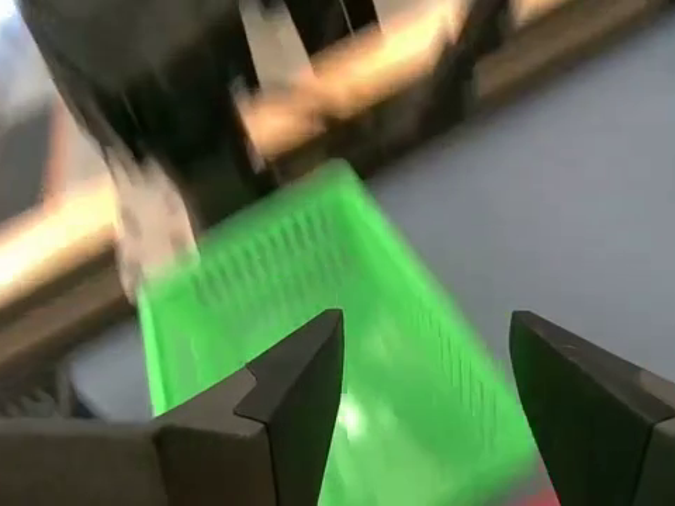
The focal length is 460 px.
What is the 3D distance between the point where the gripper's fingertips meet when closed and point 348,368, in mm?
128

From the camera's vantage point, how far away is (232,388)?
0.069 metres

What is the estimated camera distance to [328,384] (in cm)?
8.9

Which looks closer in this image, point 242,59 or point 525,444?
point 525,444

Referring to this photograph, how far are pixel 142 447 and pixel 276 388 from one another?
0.107 feet

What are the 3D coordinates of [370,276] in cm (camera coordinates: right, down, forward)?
(1.9, 1.3, 25.4)

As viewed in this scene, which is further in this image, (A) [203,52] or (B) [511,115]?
(B) [511,115]

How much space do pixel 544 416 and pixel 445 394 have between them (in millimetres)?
125

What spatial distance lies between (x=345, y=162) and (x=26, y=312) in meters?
0.237

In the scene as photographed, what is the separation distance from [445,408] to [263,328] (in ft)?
0.357

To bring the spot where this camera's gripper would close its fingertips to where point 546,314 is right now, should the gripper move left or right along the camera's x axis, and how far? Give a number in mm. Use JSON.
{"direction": "right", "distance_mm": 79}

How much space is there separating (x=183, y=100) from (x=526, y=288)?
20.1cm

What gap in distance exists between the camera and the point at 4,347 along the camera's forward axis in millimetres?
314

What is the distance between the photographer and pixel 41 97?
10.486 feet

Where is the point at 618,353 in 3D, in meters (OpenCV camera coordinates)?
(0.123, 0.044, 0.186)

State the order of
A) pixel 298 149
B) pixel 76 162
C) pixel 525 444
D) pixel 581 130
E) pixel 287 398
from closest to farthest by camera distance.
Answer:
pixel 287 398 → pixel 525 444 → pixel 581 130 → pixel 298 149 → pixel 76 162

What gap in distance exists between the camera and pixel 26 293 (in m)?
0.341

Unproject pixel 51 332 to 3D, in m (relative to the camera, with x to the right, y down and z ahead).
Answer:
(-0.180, 0.050, 0.306)

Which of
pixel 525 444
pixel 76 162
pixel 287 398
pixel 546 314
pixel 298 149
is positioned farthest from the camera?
pixel 76 162

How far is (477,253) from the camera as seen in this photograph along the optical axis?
24.6cm

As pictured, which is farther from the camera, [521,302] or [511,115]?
[511,115]

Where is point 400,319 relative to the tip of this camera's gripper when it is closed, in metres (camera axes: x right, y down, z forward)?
(0.011, 0.015, 0.127)

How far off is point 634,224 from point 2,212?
2734 mm

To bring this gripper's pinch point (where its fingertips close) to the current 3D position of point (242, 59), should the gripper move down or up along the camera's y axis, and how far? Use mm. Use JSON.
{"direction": "up", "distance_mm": 122}

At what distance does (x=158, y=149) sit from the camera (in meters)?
0.261

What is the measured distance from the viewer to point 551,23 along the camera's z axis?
333mm

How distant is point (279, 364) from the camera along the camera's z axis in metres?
0.077
